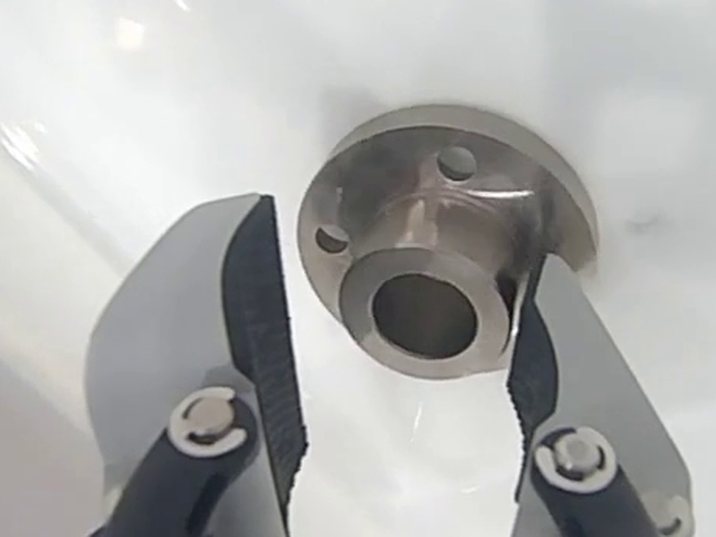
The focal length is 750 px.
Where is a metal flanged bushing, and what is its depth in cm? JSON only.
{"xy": [428, 218], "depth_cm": 12.7}
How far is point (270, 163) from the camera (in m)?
0.143
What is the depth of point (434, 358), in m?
0.137
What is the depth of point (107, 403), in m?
0.095
